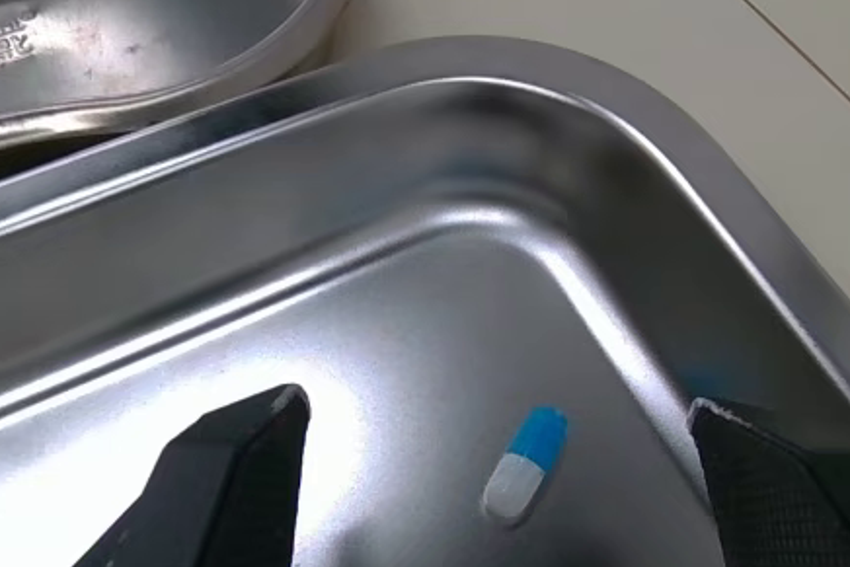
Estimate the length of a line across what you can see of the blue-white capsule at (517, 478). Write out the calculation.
Physical size ≈ 2.2 cm
Edge pixels: (495, 519), (556, 410)
Apparent size = √((556 − 495)² + (519 − 410)²) = 125 px
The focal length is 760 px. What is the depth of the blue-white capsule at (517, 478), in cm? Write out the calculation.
Depth = focal length × physical size / apparent size = 760 × 2.2 / 125 = 13.4 cm
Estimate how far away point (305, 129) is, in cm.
12.9
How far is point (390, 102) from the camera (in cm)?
13.3
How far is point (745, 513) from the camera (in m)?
0.092
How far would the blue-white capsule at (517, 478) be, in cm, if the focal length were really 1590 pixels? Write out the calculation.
Depth = focal length × physical size / apparent size = 1590 × 2.2 / 125 = 28.0 cm
